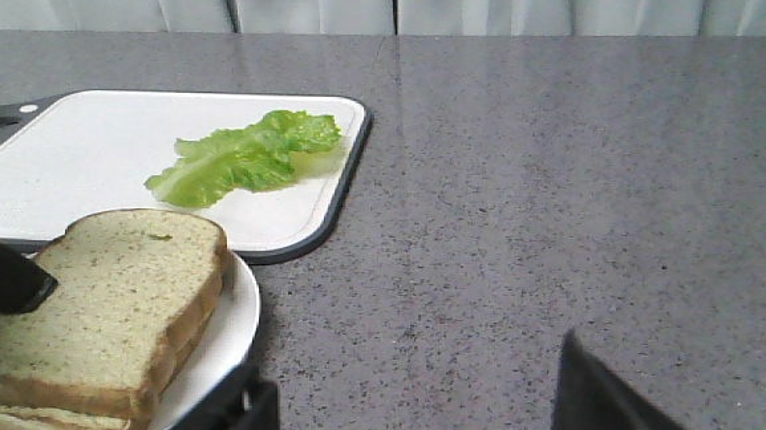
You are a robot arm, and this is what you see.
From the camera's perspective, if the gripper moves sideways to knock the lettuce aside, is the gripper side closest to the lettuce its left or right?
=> Left.
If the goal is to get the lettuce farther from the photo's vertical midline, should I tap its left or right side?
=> Right.
